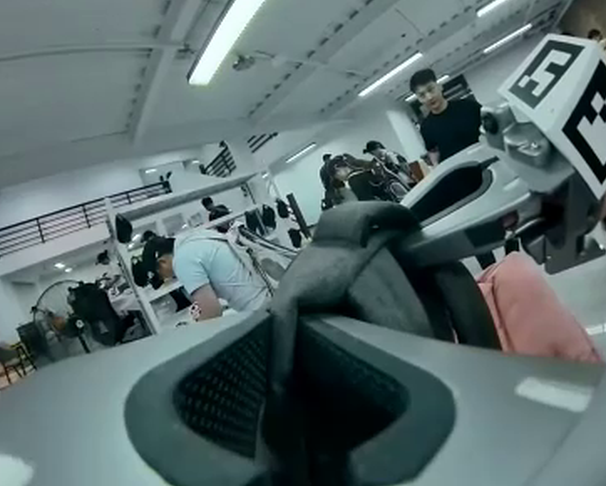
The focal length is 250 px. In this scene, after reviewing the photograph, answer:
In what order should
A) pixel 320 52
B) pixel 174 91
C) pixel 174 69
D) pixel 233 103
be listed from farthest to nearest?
1. pixel 233 103
2. pixel 320 52
3. pixel 174 91
4. pixel 174 69

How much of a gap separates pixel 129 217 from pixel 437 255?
2722 millimetres

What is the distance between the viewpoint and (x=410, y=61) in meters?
3.093

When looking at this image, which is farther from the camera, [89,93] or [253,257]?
[89,93]

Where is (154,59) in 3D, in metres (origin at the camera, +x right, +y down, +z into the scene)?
(-1.218, -1.455, 1.502)

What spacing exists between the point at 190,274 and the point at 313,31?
2.816 meters

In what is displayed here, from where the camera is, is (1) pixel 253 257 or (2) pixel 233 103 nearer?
(1) pixel 253 257

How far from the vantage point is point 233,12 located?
1135mm

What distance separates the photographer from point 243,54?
172.5 cm

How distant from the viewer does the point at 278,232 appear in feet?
10.753

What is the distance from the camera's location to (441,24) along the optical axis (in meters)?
2.939

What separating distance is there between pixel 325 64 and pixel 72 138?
10.564 feet

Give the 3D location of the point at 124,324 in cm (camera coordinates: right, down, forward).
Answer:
(-231.5, 117.3, 291.8)

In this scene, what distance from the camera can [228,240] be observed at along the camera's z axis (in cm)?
116.9

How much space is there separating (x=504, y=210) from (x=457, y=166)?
0.076 metres

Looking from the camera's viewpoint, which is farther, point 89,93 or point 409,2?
point 409,2

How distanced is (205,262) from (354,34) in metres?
2.962

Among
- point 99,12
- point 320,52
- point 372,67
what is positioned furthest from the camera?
point 372,67

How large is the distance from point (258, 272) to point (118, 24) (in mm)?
1939

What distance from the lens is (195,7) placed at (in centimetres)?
110.7

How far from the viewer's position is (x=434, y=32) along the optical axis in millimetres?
3151

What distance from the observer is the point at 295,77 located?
3011mm

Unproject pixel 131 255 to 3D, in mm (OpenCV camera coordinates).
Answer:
(-1570, 171, 2064)
